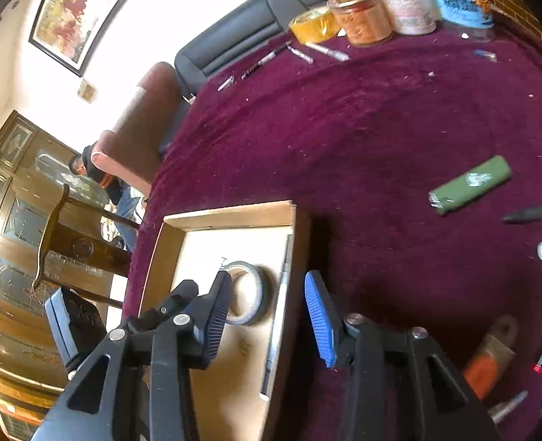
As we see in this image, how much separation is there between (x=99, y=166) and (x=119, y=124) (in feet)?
0.93

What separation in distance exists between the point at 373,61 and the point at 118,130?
1.32 metres

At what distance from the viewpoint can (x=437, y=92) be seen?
0.16m

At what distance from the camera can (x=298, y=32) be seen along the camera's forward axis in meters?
0.33

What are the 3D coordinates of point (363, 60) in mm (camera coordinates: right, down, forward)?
(132, -225, 238)

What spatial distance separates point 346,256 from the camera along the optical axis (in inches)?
6.63

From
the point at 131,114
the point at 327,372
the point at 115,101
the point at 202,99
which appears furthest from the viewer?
the point at 115,101

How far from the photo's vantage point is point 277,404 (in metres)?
0.12

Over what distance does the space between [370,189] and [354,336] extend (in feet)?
0.45

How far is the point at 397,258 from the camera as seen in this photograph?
0.14 meters

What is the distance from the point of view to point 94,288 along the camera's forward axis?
2091 millimetres

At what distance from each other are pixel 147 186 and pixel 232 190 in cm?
120.3

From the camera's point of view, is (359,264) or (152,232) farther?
(152,232)

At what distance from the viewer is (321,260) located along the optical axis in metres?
0.18

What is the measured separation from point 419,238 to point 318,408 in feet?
0.49

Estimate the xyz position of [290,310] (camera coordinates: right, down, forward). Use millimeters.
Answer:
(14, 63, 149)

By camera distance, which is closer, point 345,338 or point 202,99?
point 345,338

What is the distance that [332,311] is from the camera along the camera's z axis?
0.08m

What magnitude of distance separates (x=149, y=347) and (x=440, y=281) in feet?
0.56

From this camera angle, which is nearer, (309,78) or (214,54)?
(309,78)

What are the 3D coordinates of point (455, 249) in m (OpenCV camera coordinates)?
(0.132, 0.021, 0.118)

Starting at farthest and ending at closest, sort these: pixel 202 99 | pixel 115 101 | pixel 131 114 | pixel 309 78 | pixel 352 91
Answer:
1. pixel 115 101
2. pixel 131 114
3. pixel 202 99
4. pixel 309 78
5. pixel 352 91

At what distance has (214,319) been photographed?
0.277 feet
